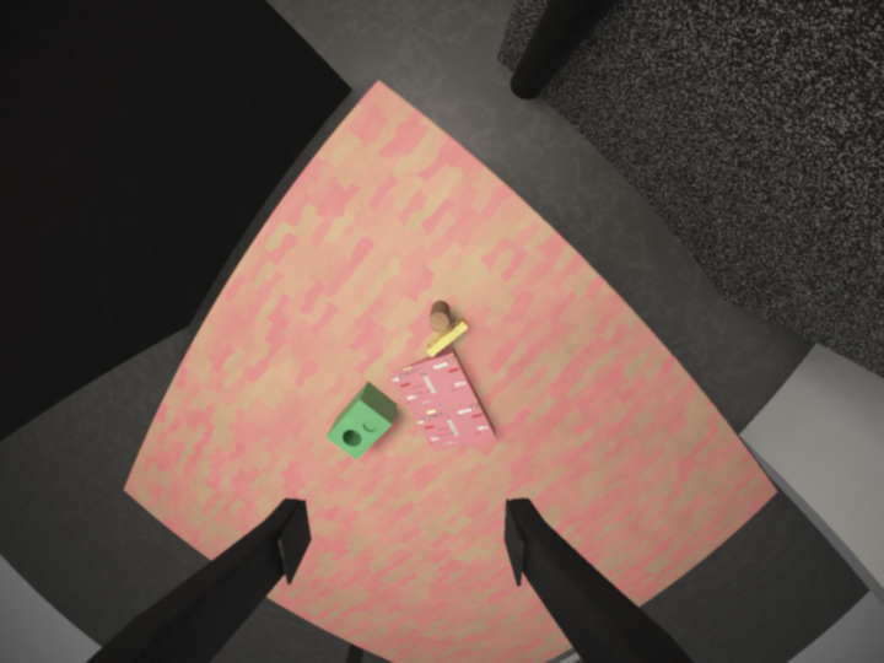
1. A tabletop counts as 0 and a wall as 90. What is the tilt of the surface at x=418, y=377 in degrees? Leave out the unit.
17
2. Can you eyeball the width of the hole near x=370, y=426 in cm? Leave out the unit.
1.8
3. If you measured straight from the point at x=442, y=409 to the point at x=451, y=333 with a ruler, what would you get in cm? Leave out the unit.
11.4
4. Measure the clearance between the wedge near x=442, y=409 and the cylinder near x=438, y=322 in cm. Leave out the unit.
3.9
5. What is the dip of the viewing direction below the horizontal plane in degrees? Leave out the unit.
73
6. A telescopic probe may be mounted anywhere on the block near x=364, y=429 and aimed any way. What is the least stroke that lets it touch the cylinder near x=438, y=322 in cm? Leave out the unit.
13.0
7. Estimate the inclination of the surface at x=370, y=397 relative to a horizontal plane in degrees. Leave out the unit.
90
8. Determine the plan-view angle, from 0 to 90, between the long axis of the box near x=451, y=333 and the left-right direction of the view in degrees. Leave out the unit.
41
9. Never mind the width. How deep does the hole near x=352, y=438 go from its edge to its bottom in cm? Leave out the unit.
3.5
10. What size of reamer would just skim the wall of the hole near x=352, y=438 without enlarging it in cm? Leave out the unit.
2.6
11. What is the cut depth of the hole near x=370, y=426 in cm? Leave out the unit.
0.6
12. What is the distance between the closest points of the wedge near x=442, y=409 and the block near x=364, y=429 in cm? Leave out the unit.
1.1
